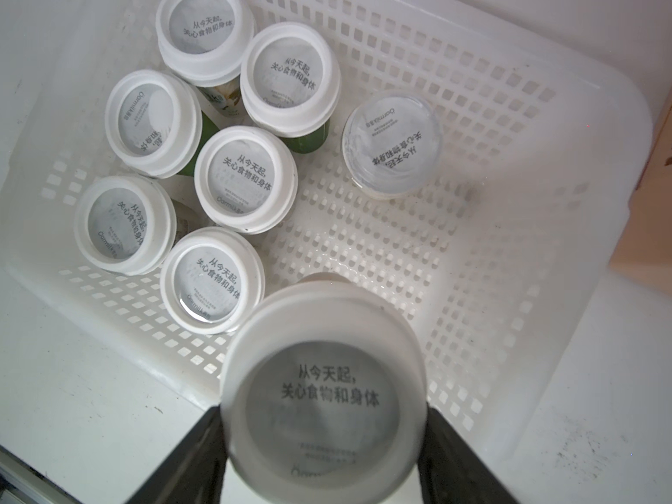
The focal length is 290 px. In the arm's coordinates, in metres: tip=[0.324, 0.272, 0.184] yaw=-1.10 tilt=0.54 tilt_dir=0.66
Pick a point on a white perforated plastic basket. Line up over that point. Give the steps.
White perforated plastic basket: pixel (505, 147)
Where the gripper would land: (338, 328)
Gap right in the picture ≈ 0.130 m
Gap up in the picture ≈ 0.138 m
Picture right, in the arm's axes = (cos(yaw), sin(yaw)) = (cos(-1.10), sin(-1.10)) = (0.454, -0.891)
Picture up, in the arm's axes = (-sin(yaw), cos(yaw)) = (0.891, 0.454)
Move = gap right × picture right + gap up × picture up = 0.130 × (0.454, -0.891) + 0.138 × (0.891, 0.454) = (0.182, -0.053) m
New position = tip + move = (0.324, 0.272) + (0.182, -0.053) = (0.506, 0.219) m
Distance to move = √(0.182² + (-0.053)²) = 0.190 m
Already lined up (within 0.02 m)? 0.190 ≥ 0.02, so no
